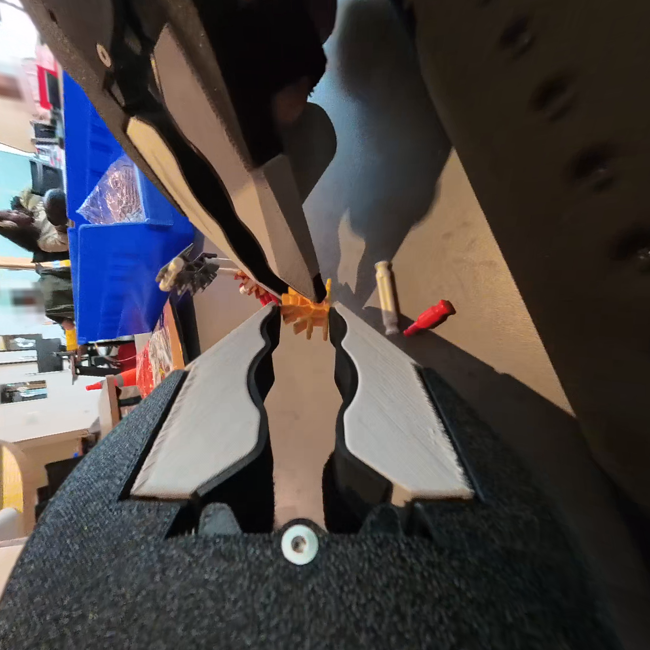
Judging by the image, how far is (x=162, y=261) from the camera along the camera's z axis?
35.5cm

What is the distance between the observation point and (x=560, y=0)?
0.281ft

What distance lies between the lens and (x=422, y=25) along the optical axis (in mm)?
118

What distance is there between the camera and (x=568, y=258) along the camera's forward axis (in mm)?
84

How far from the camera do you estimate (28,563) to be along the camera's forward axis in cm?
4.8

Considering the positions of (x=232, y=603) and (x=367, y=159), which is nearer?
(x=232, y=603)

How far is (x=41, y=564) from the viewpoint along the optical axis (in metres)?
0.048

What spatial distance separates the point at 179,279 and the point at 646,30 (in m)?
0.188

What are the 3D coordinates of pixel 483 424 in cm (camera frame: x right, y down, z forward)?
(3.8, 2.5, 7.8)

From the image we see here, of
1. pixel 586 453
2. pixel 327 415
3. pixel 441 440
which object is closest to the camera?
pixel 441 440

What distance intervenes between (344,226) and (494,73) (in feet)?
0.280

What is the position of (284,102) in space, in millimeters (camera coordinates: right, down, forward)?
(-14, -75, 112)

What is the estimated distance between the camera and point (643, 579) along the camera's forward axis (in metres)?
0.088

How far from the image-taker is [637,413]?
75 millimetres

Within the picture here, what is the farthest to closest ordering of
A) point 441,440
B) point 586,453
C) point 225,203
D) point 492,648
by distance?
point 225,203
point 586,453
point 441,440
point 492,648

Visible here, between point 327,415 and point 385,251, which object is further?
point 327,415

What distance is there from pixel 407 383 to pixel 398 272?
6.9 centimetres

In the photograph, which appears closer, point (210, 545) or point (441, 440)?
point (210, 545)

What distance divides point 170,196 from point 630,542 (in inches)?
8.13

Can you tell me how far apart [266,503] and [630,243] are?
0.800 feet

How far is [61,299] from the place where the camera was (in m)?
3.094

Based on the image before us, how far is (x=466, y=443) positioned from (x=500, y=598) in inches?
1.24

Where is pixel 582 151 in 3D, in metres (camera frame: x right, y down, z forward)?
(0.060, -0.041, 0.082)
